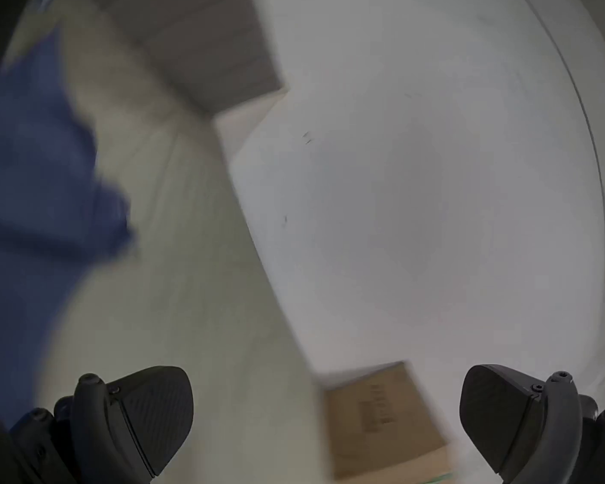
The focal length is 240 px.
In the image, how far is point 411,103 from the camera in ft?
3.236

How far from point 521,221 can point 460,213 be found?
467 mm

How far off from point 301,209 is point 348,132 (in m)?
0.422

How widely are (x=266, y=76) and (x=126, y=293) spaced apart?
0.941 meters

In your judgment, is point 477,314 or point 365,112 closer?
point 365,112

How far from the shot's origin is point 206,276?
579mm

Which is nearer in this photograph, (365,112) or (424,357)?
(365,112)

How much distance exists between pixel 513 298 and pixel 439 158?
0.978 m

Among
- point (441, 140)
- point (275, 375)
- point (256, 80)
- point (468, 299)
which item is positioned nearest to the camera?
point (275, 375)

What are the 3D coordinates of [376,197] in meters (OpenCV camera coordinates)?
(0.338, -0.207, 1.069)

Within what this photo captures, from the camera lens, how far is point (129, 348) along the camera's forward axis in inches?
10.84

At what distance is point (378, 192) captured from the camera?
1.065 meters

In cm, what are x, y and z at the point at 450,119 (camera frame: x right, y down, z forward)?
(73.3, -63.5, 98.0)

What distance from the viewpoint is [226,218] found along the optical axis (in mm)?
842

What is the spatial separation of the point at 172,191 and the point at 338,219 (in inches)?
28.98

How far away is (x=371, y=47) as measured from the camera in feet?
3.118

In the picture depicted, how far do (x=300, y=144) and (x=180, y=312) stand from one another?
88.5 centimetres

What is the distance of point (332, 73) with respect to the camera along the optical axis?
3.248 ft

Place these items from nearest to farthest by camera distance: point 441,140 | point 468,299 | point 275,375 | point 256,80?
1. point 275,375
2. point 256,80
3. point 441,140
4. point 468,299

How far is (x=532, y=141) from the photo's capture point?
3.077 feet

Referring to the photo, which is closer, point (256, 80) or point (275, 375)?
point (275, 375)

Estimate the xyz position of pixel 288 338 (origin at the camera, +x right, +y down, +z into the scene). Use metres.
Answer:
(-0.070, 0.430, 1.033)

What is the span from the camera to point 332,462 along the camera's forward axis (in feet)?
2.259
